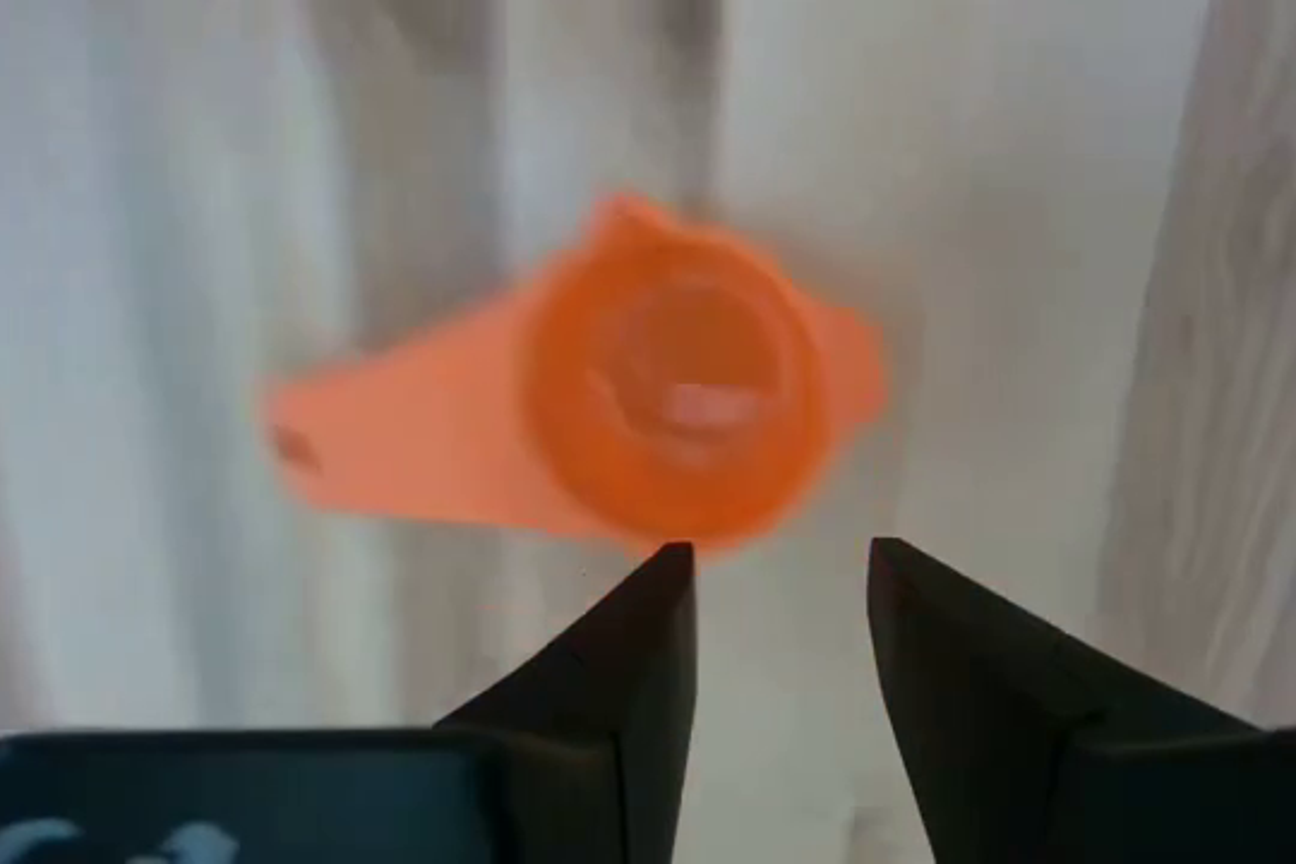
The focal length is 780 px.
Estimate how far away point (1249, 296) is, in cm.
15.5
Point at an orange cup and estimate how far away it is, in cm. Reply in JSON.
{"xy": [630, 409], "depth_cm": 16.2}
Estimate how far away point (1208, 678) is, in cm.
17.9
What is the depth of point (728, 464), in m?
0.16
